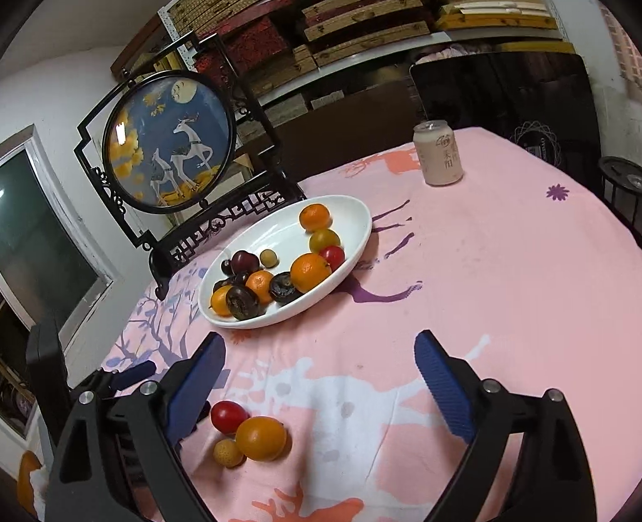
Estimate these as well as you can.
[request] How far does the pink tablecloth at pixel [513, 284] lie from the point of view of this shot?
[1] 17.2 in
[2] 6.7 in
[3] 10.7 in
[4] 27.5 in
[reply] 2
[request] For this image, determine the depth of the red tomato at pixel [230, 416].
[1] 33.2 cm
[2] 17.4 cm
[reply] 2
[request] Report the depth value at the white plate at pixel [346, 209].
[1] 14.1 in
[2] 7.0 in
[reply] 1
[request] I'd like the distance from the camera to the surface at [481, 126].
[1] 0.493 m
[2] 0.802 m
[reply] 2
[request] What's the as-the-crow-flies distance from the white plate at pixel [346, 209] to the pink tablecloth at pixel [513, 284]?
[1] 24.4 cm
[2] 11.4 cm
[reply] 1
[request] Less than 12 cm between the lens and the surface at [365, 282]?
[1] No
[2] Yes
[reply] 1
